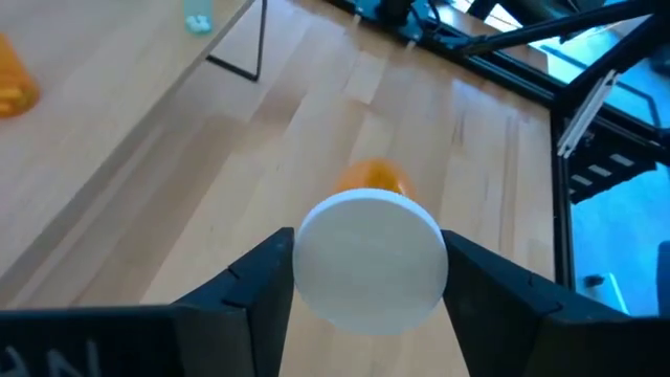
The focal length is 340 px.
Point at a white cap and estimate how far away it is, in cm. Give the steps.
Location: (371, 263)
Edges: (370, 189), (370, 333)
Size in the image = 333 - 189 = 144 px
Real size ≈ 4.4 cm
Distance = focal length × real size / size in the image = 340 × 4.4 / 144 = 10.4 cm
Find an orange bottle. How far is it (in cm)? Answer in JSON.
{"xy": [19, 92], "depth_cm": 21.6}
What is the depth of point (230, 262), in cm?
36.0
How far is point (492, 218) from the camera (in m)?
0.493
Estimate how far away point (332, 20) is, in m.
0.590
